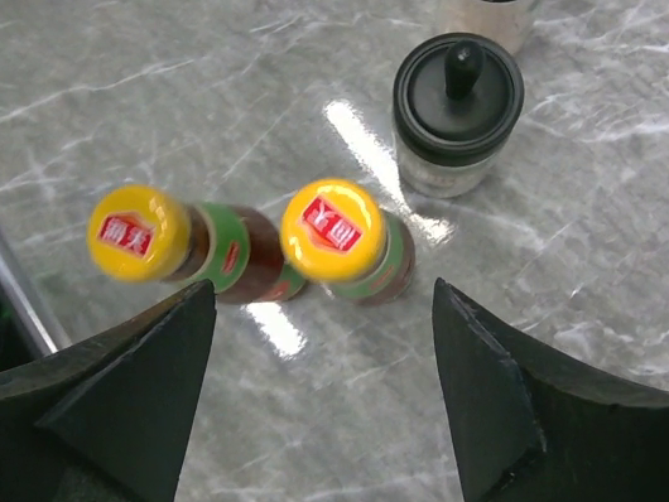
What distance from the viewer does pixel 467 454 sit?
0.347ft

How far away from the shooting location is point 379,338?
1.103ft

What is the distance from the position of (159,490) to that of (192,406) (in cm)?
2.5

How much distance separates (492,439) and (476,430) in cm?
1.1

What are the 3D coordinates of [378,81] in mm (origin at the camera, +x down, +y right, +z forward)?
(-122, 31, 351)

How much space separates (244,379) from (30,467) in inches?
11.46

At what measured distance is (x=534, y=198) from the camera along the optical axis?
328 millimetres

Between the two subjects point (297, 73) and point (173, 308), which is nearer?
point (173, 308)

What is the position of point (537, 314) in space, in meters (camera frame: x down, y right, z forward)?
(0.041, 0.132, 0.322)

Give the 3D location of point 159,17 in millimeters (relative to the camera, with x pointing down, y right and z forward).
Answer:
(-185, -138, 383)

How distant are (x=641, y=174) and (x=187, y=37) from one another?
341 millimetres

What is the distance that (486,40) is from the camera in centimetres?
23.1

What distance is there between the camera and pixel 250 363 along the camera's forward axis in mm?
348

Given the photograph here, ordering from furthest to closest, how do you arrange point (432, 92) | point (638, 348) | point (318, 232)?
point (638, 348), point (432, 92), point (318, 232)

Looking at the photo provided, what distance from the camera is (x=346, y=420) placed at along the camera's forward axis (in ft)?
1.10

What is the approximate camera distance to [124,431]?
0.09m

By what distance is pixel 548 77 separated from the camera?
333 mm

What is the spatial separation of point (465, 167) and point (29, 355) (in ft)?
1.10

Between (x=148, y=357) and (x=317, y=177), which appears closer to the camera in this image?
(x=148, y=357)

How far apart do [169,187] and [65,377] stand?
309mm

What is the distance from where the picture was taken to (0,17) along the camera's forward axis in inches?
15.98

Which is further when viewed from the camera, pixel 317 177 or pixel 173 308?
pixel 317 177

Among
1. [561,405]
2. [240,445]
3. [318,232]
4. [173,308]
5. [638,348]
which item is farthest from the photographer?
[240,445]
